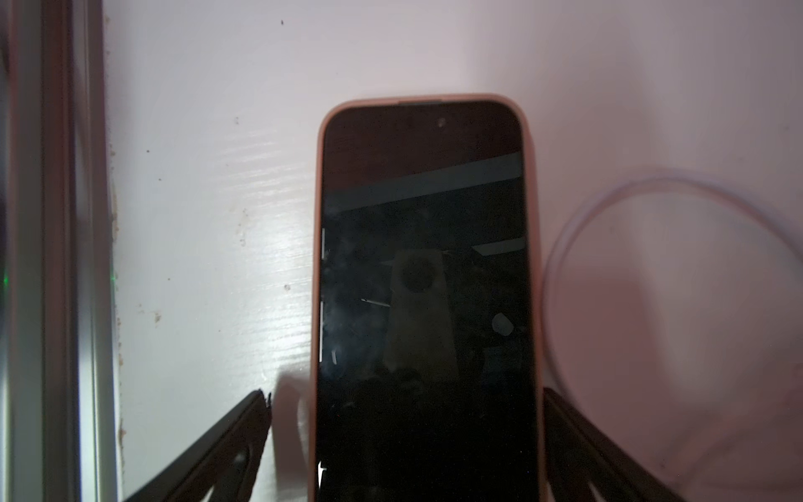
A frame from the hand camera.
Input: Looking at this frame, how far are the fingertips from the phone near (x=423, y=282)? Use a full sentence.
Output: Distance from the claw tips to the phone near (x=423, y=282) is estimated at 40 mm.
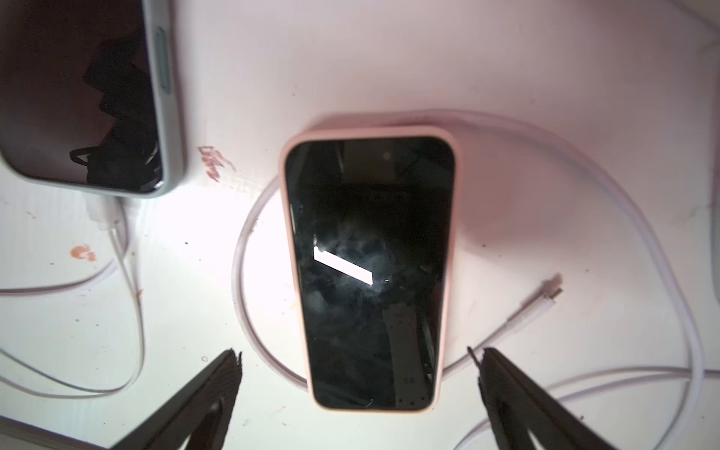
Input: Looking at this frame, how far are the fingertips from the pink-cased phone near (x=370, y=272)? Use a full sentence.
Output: Distance from the claw tips to the pink-cased phone near (x=370, y=272) is estimated at 38 mm.
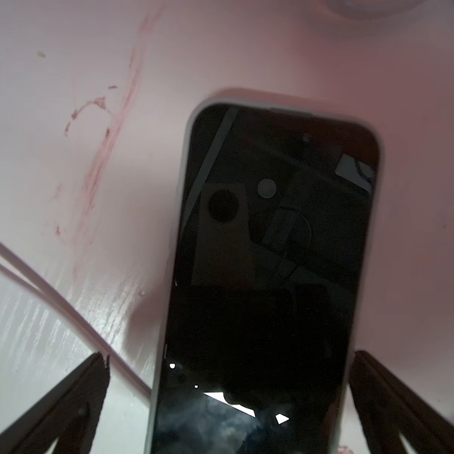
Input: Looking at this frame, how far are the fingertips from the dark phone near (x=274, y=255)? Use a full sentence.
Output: Distance from the claw tips to the dark phone near (x=274, y=255) is estimated at 43 mm.
